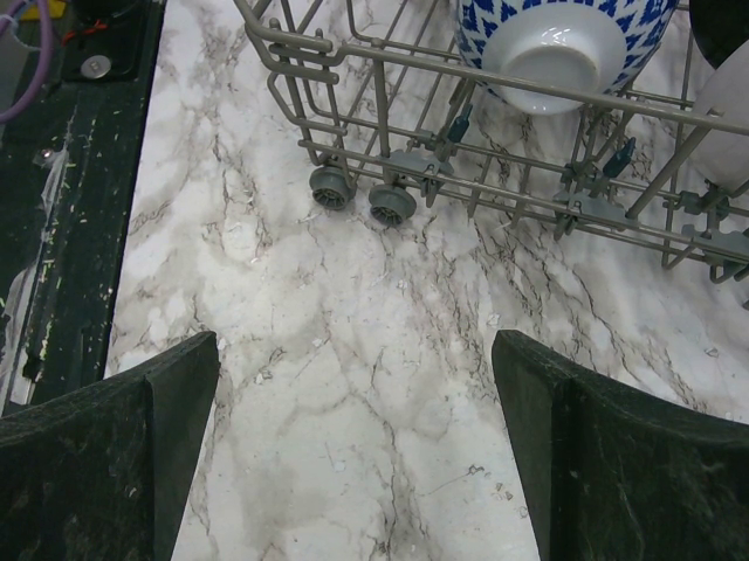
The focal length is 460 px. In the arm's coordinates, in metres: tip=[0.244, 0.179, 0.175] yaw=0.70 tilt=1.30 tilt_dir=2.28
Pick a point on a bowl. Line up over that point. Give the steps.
Bowl: pixel (586, 46)
Where the gripper would land: (374, 414)
Gap right in the image ~ 0.105 m
Gap up in the image ~ 0.137 m
Image right, in the arm's axes = (cos(yaw), sin(yaw)) = (cos(0.70), sin(0.70)) = (0.765, 0.644)
Image up, in the arm's axes = (-sin(yaw), cos(yaw)) = (-0.644, 0.765)
Move = gap right * image right + gap up * image up = 0.105 * (0.765, 0.644) + 0.137 * (-0.644, 0.765) = (-0.008, 0.172) m
Goal = tip + move = (0.244, 0.179) + (-0.008, 0.172) = (0.236, 0.351) m
Length of the move = sqrt((-0.008)**2 + 0.172**2) = 0.172 m
Already lined up (within 0.02 m)? 0.172 >= 0.02, so no
